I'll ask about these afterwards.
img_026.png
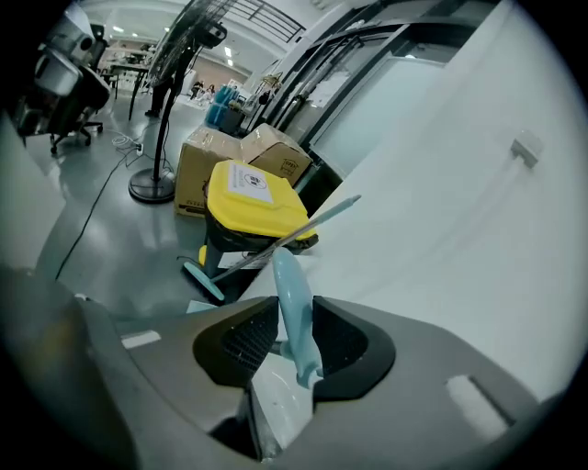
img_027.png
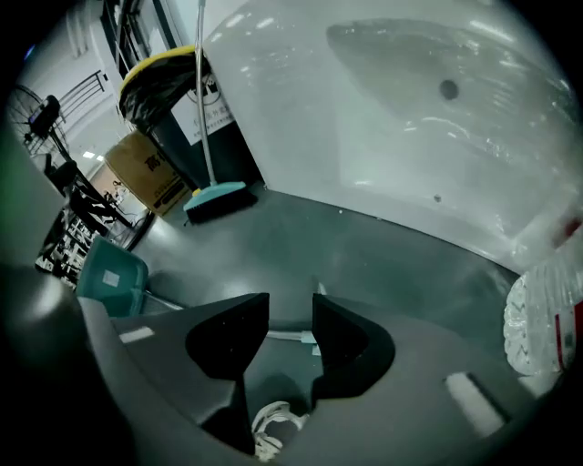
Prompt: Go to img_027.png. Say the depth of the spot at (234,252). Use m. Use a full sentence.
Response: The distance from the camera to the spot at (234,252) is 0.360 m.

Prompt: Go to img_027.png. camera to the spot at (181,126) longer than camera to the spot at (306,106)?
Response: yes

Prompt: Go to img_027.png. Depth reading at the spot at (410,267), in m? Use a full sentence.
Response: Along the camera's viewing axis, the spot at (410,267) is 0.226 m out.

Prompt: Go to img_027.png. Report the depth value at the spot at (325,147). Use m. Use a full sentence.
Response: The camera is separated from the spot at (325,147) by 0.249 m.

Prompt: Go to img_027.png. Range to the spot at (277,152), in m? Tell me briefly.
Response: The depth at the spot at (277,152) is 0.325 m.

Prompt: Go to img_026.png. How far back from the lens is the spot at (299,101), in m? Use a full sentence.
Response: The spot at (299,101) lies at roughly 1.438 m from the camera.

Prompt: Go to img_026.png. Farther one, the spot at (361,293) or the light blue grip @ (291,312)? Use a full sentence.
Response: Measured from the camera, the farther of the spot at (361,293) and the light blue grip @ (291,312) is the spot at (361,293).

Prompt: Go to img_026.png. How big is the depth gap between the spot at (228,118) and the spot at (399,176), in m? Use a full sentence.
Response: From the viewpoint, the spot at (228,118) is farther than the spot at (399,176) by approximately 1.723 m.

